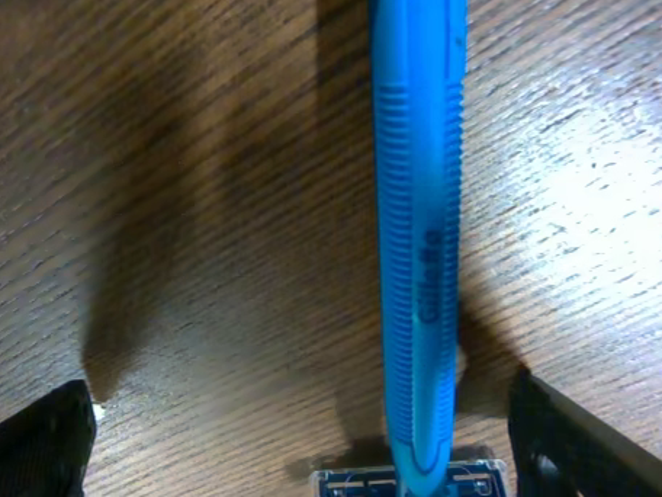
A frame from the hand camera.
**Does aligning the hand with the blue razor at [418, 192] involve moving right?**
yes

**Estimate the vertical offset, in the tool frame, from the end-effector axis to the blue razor. In cm, please.**
5.0 cm up

